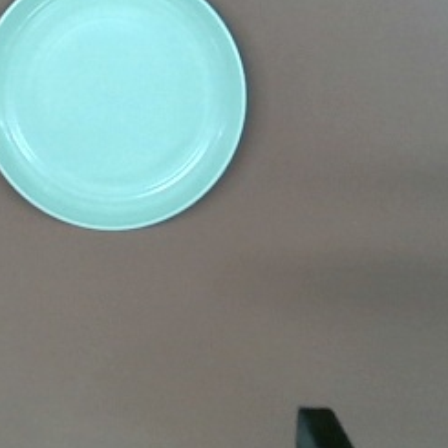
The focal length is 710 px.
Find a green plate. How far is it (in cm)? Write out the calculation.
Location: (110, 96)
Edges: (16, 0), (207, 191)
Size in pixels = √((207 − 16)² + (191 − 0)²) = 270 px
Real size ≈ 19.9 cm
Depth = focal length × real size / size in pixels = 710 × 19.9 / 270 = 52.3 cm
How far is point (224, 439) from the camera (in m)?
0.609
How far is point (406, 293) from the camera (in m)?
0.573
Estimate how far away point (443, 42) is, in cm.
52.8
